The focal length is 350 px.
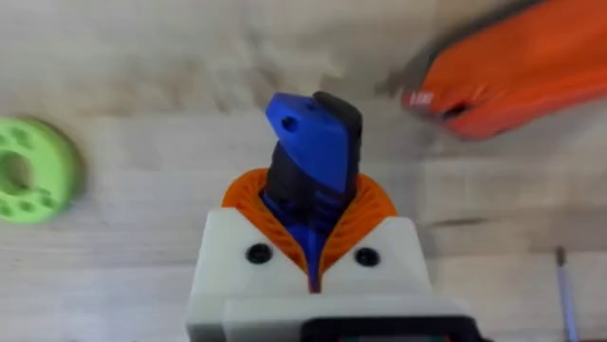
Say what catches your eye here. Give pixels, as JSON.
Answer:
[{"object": "blue screwdriver", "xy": [310, 156]}]

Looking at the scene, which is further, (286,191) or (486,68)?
(486,68)

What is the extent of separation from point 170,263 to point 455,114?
11.02 inches

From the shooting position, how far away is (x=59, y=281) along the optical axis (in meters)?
0.33

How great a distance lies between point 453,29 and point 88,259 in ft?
1.26

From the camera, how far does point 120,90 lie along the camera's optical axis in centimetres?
29.4

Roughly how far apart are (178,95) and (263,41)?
85 millimetres

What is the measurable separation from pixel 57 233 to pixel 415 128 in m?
0.34

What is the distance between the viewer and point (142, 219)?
320mm

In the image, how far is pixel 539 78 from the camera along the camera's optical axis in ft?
0.69

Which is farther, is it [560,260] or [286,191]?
[560,260]

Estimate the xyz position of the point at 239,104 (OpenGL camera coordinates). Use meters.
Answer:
(-0.059, 0.053, -0.297)

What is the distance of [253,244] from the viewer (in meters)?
0.14

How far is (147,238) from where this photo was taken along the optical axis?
1.061 ft

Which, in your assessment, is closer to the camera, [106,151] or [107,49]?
[107,49]

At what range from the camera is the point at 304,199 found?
165mm

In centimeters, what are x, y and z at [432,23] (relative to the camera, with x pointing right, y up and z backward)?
(10.1, 11.6, -28.2)

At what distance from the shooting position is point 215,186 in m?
0.31
